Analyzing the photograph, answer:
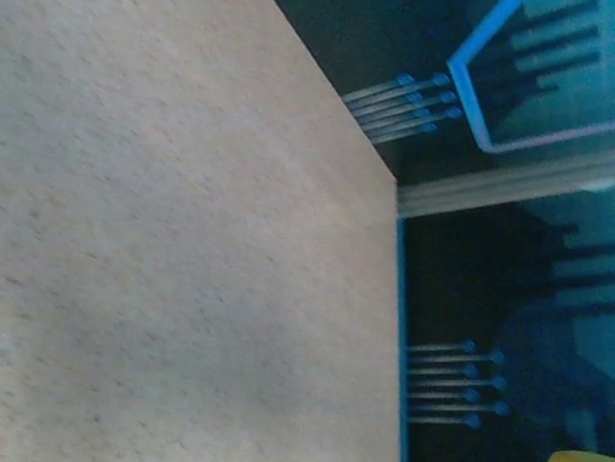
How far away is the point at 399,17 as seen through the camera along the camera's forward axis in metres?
0.636

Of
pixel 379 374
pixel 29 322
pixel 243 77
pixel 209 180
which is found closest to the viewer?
pixel 29 322

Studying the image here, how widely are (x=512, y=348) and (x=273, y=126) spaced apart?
510 mm

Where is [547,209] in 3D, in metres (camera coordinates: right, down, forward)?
(0.364, -0.031, 0.892)

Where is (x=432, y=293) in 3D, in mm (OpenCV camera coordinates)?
(201, 103, 919)

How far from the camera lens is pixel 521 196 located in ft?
2.977

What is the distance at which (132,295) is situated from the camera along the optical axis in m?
0.341

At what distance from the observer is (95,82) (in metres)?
0.341

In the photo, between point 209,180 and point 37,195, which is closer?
point 37,195

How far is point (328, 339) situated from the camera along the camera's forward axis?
60.6 cm

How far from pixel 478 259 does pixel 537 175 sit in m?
0.154

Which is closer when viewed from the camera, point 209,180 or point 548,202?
point 209,180

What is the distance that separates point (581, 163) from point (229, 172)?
0.620m

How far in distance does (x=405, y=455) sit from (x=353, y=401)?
235 millimetres

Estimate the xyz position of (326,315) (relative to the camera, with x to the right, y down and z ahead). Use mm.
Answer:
(20, 93, 611)

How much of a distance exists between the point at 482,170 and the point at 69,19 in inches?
28.60

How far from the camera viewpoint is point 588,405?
762 millimetres

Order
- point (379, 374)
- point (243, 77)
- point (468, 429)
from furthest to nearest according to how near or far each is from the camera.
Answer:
point (468, 429), point (379, 374), point (243, 77)

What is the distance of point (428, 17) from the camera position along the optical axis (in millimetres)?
635

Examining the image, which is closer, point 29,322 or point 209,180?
point 29,322

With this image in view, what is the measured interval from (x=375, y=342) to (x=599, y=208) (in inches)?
15.68

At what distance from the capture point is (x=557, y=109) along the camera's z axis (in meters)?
0.779

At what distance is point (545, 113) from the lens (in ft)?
2.588
